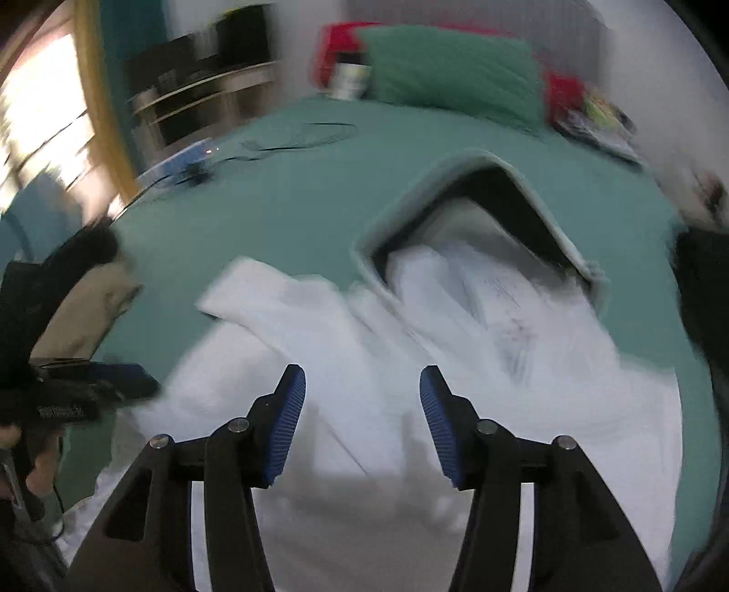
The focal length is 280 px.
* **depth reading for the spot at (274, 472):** 2.7 inches
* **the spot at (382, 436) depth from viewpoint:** 6.7 inches
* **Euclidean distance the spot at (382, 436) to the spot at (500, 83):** 37.6 inches
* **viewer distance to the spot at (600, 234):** 12.5 inches
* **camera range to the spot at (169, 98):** 34.1 inches
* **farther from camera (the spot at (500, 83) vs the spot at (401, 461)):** The spot at (500, 83)
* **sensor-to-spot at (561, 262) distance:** 8.9 inches
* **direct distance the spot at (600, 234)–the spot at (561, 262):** 8.5 inches
